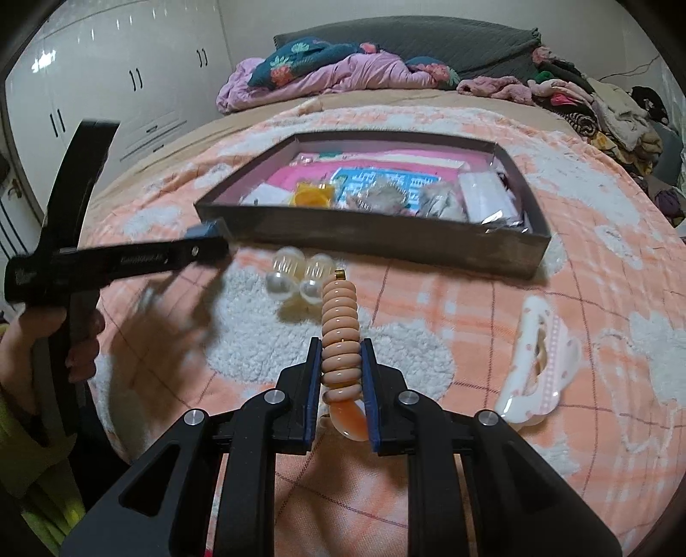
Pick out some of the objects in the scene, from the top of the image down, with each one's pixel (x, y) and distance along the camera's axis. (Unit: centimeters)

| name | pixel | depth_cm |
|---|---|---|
| pink blanket | [382, 70] | 107.0 |
| pink blanket | [509, 88] | 87.4 |
| clear plastic bag | [383, 196] | 21.7 |
| clear plastic bag | [443, 200] | 17.7 |
| clear plastic bag | [487, 200] | 17.7 |
| gray open box | [506, 251] | 15.0 |
| white hair clip | [546, 359] | 9.9 |

